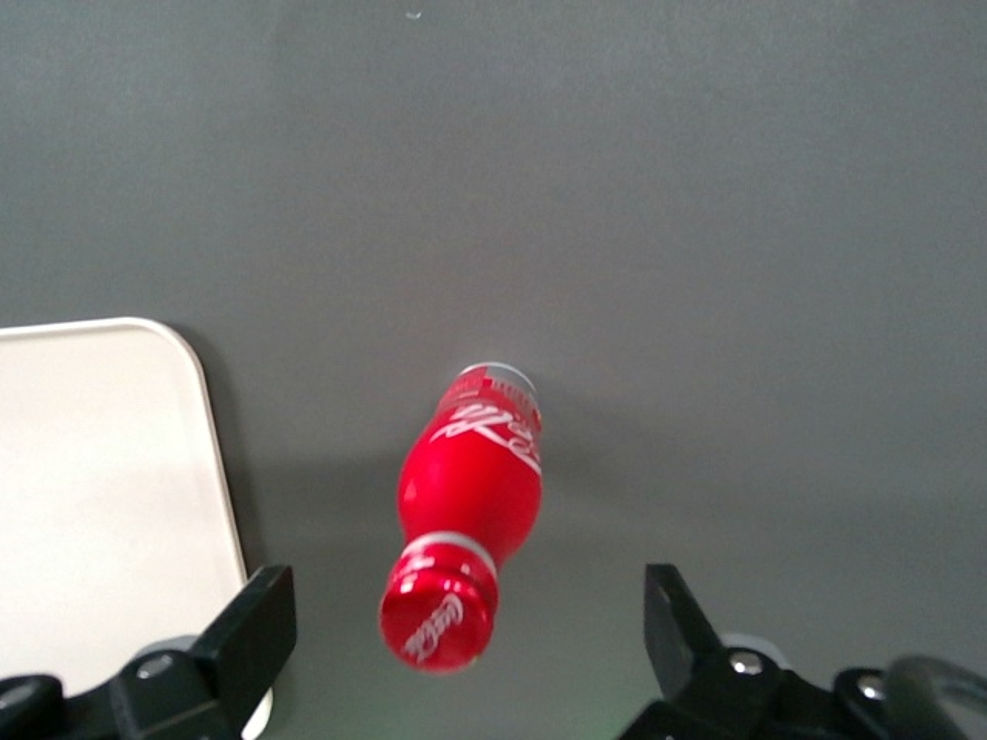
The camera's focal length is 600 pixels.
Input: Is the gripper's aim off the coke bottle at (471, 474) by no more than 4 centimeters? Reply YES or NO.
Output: YES.
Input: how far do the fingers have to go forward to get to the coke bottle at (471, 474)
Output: Approximately 0.034 meters.
